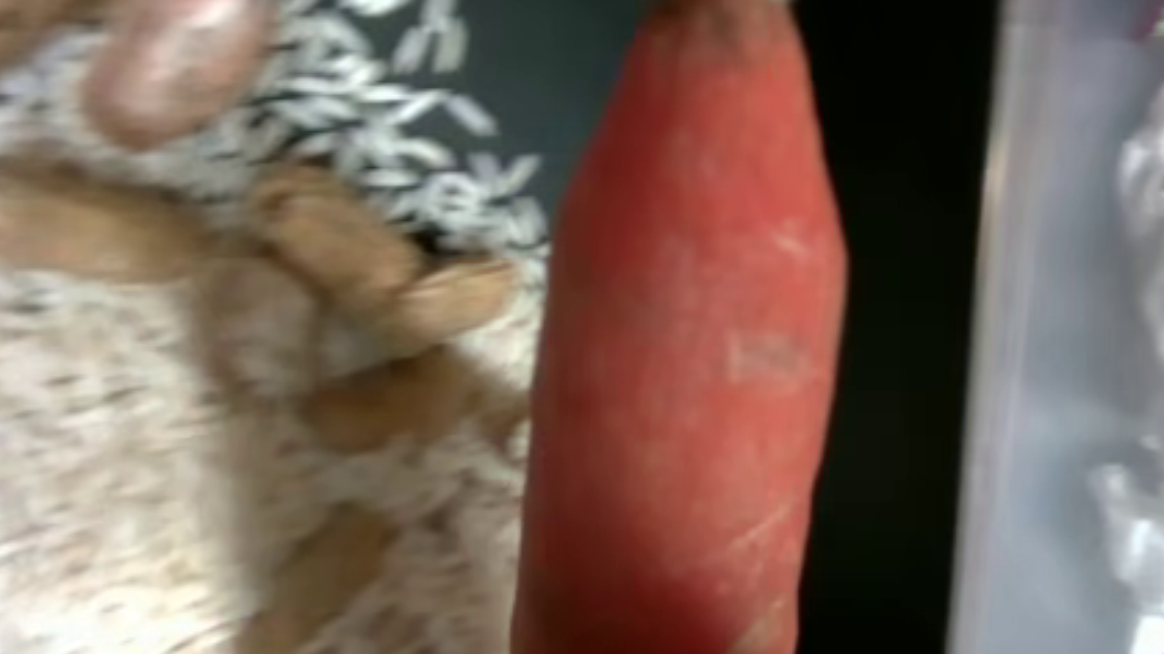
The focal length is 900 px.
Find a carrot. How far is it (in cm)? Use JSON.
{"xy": [680, 403], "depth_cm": 6.9}
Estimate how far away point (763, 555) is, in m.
0.073
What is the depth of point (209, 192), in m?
0.104
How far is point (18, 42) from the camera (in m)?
0.089
